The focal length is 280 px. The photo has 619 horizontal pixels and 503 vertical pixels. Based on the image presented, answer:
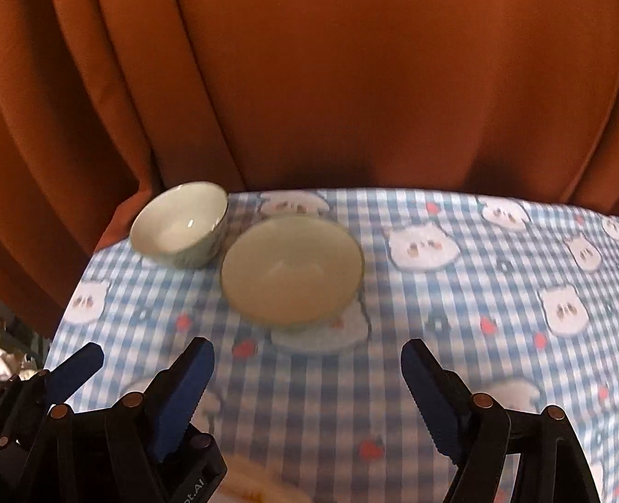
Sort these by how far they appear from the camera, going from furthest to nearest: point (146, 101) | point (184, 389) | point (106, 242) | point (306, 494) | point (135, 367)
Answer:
point (106, 242) → point (146, 101) → point (135, 367) → point (306, 494) → point (184, 389)

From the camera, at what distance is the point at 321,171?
0.40m

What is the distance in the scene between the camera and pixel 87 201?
14.95 inches

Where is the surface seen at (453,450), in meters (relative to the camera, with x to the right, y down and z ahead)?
(0.042, 0.057, 0.059)

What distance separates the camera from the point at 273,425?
210 mm

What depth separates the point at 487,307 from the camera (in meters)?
0.27

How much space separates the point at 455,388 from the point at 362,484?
0.17 meters

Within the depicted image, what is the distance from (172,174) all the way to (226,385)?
0.30 metres

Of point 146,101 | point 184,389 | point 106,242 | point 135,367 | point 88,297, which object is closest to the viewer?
point 184,389

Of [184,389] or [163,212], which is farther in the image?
[163,212]

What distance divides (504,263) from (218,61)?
432 millimetres

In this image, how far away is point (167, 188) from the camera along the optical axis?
1.293 feet

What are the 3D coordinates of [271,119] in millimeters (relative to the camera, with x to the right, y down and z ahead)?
(-48, -167, 328)

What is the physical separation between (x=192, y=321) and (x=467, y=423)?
282mm

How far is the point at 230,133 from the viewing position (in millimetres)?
340

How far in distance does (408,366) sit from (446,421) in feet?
0.11

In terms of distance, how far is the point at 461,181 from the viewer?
1.284 ft

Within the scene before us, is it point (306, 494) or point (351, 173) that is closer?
point (306, 494)

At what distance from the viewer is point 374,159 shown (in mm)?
376

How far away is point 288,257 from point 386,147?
0.688 ft

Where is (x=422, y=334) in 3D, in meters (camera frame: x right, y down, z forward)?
(0.114, 0.082, 0.260)

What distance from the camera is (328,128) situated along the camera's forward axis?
0.34 m

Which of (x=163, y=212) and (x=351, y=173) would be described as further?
(x=351, y=173)
